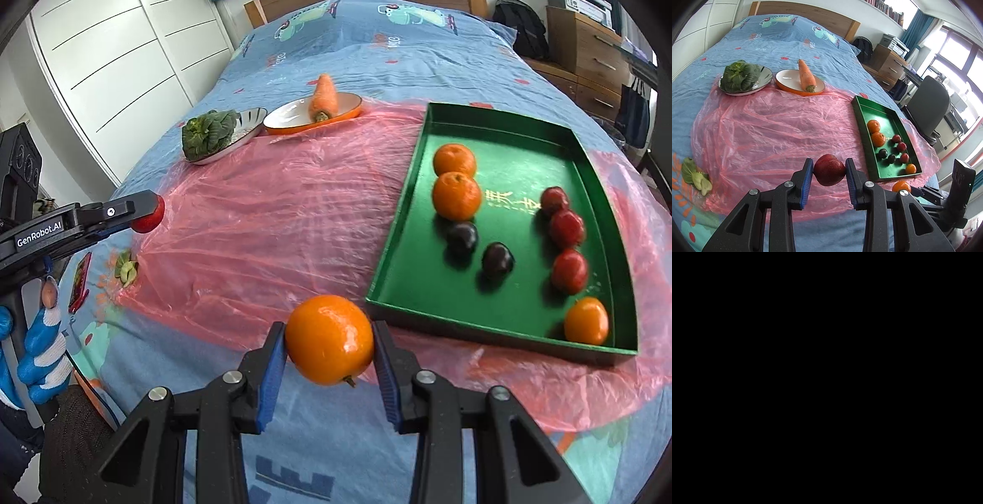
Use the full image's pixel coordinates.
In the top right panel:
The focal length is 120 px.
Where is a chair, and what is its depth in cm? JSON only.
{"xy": [928, 108], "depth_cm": 73.3}
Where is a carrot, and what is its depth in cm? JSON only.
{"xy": [806, 77], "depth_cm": 34.8}
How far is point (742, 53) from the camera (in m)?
0.40
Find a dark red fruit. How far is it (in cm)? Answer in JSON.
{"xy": [829, 169], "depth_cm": 10.5}
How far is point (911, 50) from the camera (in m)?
1.30
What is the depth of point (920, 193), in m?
0.16
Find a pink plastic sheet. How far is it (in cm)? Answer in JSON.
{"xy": [773, 132], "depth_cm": 23.0}
